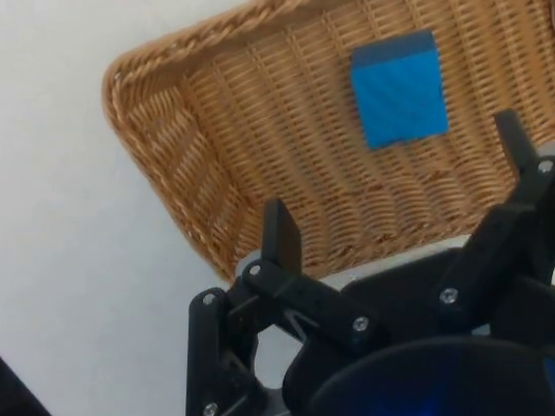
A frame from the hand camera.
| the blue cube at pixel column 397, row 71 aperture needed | 5 cm. |
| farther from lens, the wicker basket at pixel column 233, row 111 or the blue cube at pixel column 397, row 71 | The wicker basket. |
